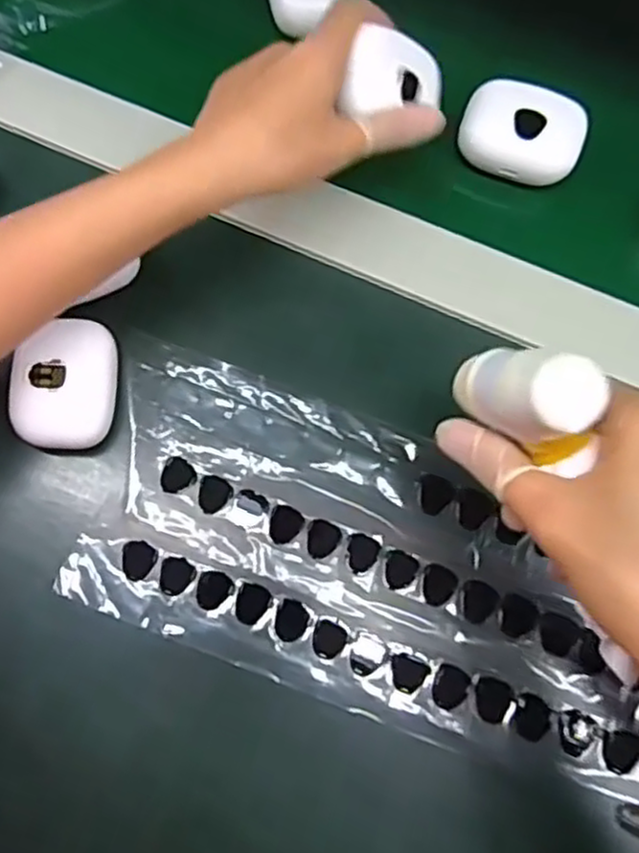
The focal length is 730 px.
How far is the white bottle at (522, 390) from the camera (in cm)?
23.9
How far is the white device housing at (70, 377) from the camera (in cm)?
33.5
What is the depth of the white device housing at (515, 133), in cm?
36.7
